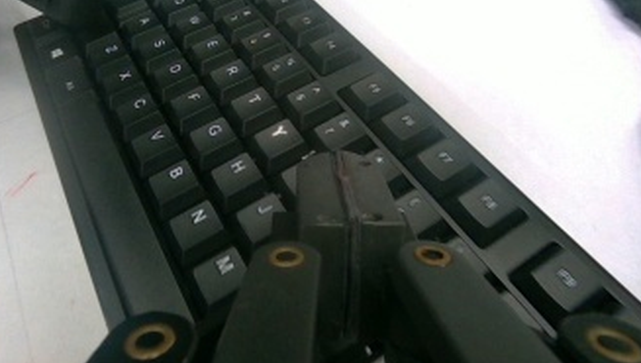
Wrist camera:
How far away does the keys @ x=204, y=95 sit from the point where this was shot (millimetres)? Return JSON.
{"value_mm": 160}

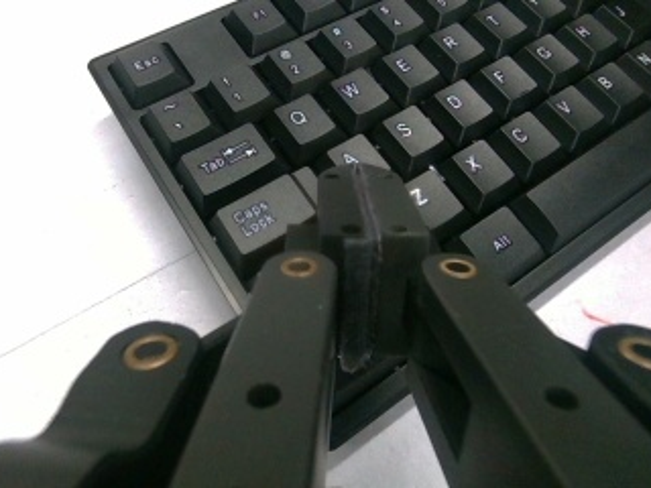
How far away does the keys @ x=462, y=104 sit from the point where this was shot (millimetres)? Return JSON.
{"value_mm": 128}

